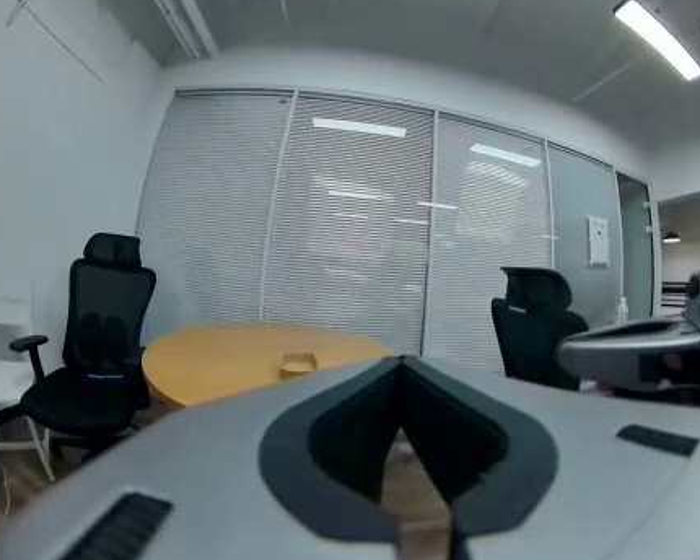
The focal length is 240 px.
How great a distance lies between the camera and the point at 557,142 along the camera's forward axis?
53.59 inches

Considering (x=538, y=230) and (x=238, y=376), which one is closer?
(x=238, y=376)

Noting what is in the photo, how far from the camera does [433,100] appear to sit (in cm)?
135.3

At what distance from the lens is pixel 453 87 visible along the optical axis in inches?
52.87

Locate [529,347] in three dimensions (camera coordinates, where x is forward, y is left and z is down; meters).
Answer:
(0.737, -0.629, 0.267)

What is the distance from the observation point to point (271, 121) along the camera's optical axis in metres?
1.37

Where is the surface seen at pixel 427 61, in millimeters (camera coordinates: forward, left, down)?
(1320, -513, -1615)

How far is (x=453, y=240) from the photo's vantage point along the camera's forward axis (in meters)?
1.42

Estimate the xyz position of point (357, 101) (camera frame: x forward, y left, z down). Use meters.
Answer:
(1.358, -0.008, -1.157)

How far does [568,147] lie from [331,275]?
220.1 cm

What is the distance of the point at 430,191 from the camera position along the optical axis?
1406 mm

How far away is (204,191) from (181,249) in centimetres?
38.4

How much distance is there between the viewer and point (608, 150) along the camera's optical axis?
1.39m

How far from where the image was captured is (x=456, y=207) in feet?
4.62

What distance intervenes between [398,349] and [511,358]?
2.349ft

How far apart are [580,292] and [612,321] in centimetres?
61.1

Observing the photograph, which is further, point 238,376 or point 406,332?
point 406,332

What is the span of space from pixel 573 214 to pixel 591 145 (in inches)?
33.37

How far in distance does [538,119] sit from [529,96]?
22.6cm

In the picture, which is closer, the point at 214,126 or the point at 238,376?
the point at 238,376

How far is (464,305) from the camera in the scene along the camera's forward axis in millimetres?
1448
